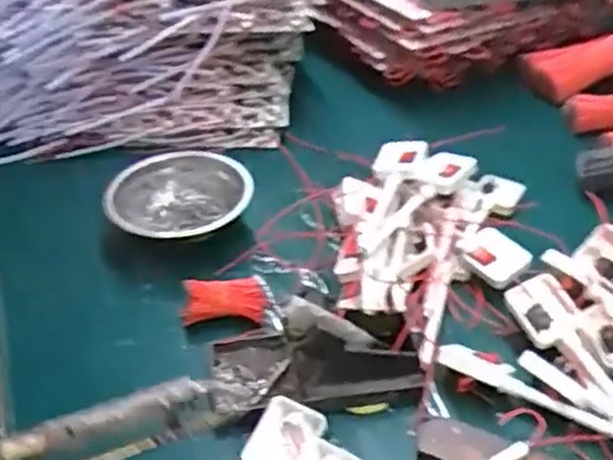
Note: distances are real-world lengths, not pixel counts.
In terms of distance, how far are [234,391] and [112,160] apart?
0.334 meters

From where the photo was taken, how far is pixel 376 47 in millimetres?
848

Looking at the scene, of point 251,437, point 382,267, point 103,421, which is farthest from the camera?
point 382,267

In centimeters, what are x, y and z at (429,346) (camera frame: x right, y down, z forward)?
(9.0, 8.5, 55.4)

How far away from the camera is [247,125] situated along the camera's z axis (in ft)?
2.614

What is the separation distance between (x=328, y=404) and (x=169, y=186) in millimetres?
288

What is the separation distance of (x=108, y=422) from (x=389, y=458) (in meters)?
0.275

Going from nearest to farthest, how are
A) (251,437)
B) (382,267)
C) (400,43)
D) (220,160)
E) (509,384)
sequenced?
(251,437) < (509,384) < (382,267) < (220,160) < (400,43)

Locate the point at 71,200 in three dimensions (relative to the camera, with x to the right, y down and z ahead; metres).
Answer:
(-0.234, -0.030, 0.745)

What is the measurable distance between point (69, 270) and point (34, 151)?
0.607 feet

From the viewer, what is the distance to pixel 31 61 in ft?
2.469

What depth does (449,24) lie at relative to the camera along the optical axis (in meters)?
0.809

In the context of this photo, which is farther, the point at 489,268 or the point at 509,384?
the point at 489,268

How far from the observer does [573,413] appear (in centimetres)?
49.7

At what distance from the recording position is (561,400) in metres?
0.508

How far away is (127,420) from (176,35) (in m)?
0.543

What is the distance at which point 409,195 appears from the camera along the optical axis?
0.647 metres

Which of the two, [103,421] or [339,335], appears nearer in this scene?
[103,421]

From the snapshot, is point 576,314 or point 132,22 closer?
point 576,314

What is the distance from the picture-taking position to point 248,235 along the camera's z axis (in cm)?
66.6

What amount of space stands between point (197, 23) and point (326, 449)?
1.574 feet

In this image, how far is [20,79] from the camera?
76.8 cm

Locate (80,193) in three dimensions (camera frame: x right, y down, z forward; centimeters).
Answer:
(-22.6, -3.7, 75.0)
